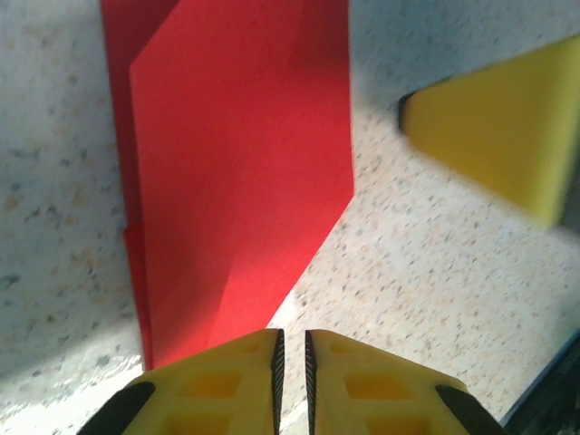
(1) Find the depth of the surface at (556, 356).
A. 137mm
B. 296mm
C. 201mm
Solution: B
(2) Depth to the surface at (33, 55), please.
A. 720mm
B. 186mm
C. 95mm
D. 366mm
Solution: C
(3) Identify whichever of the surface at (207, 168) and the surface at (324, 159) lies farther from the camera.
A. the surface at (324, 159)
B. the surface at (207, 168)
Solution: A
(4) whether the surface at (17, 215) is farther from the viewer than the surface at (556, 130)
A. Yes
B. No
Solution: A
